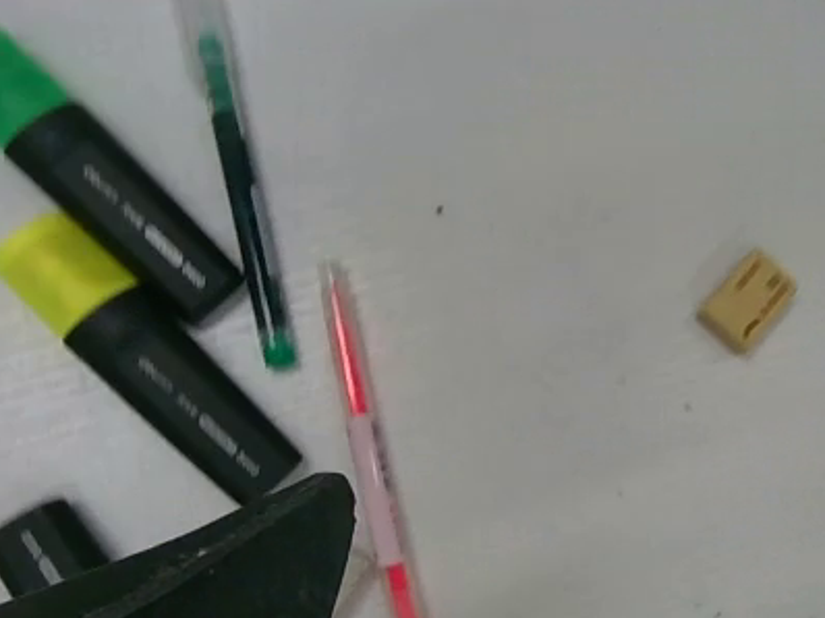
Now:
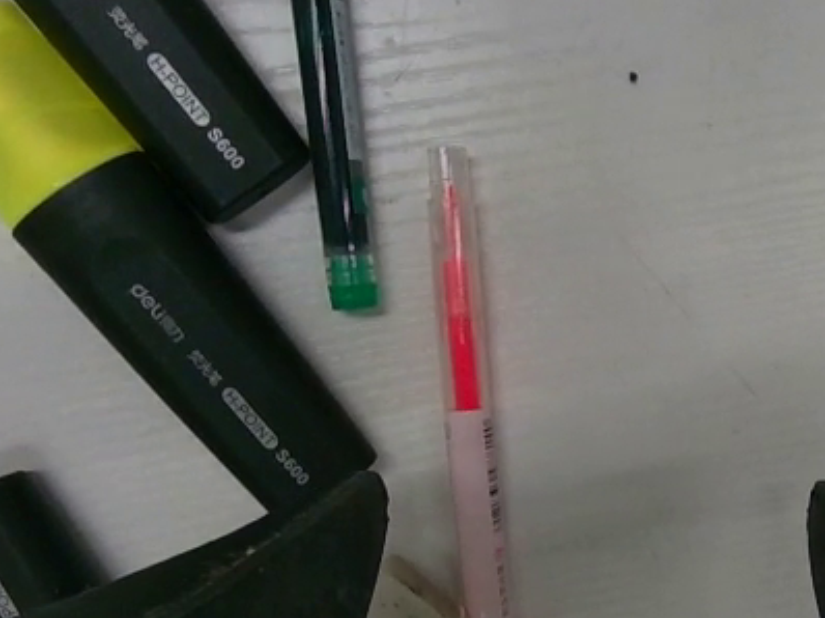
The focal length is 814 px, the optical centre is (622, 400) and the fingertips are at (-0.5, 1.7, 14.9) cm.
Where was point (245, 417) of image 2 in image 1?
[215, 435]
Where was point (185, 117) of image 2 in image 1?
[167, 262]
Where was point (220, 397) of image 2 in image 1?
[198, 424]
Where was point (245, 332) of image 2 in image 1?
[212, 382]
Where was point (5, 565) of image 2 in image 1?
[57, 554]
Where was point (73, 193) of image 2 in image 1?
[100, 314]
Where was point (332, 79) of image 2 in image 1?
[255, 233]
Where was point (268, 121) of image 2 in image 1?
[218, 260]
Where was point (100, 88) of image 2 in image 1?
[115, 251]
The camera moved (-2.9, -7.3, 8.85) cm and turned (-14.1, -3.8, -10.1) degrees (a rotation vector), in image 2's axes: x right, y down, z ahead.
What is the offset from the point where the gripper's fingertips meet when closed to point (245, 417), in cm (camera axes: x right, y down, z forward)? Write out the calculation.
In image 1: (215, 435)
Lens distortion: small
With the camera's turn undone = (215, 435) rotated by (14.1, 3.8, 10.1) degrees = (287, 167)
Parallax in y = 167 - 417 = -250 px
Pixels from centre = 167 - 400 = -233 px
Depth = (focal length × move down - pixels from centre × move ahead) / parallax = (814 × (-7.3) - (-233) × 8.85) / (-250) = (-5942.2 - (-2062.05)) / (-250) = -3880.15 / (-250) = 15.5 cm
Right of the camera = (x - centre x) × depth / focal length = (245 - 622) × 15.5 / 814 = -7.2 cm
Down from the camera = (y - centre y) × depth / focal length = (417 - 400) × 15.5 / 814 = 0.3 cm
From the fingertips = (right, down, depth) - fingertips = (-7.2, 0.3, 15.5) - (-0.5, 1.7, 14.9) = (-6.7, -1.4, 0.6) cm
Would the fingertips close on that exact spot? no
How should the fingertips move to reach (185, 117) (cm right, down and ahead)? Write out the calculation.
In image 1: (167, 262)
Lens distortion: small
With the camera's turn undone = (167, 262) rotated by (14.1, 3.8, 10.1) degrees = (250, -28)
Parallax in y = -28 - 117 = -145 px
Pixels from centre = -28 - 400 = -428 px
Depth = (focal length × move down - pixels from centre × move ahead) / parallax = (814 × (-7.3) - (-428) × 8.85) / (-145) = (-5942.2 - (-3787.8)) / (-145) = -2154.4 / (-145) = 14.9 cm
Right of the camera ≈ -8.2 cm
Down from the camera ≈ -5.2 cm
From the fingertips = (right, down, depth) - fingertips = (-8.2, -5.2, 14.9) - (-0.5, 1.7, 14.9) = (-7.7, -6.9, 0.0) cm
Would the fingertips close on that exact spot? no
